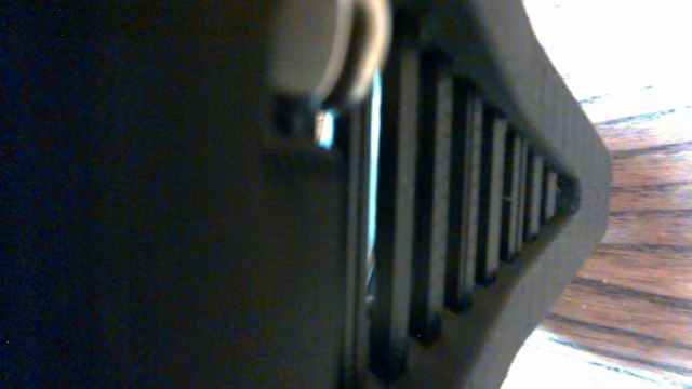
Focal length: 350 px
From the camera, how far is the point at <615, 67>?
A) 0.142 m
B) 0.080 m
B)
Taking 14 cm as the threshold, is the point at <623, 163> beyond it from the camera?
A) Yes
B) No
B)
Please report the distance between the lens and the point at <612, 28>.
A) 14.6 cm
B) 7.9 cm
B)
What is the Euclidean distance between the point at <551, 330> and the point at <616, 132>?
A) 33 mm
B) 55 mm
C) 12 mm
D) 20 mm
B)
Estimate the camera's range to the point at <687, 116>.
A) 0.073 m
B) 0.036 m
A)
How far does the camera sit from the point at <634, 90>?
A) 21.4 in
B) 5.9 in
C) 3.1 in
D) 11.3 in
C)
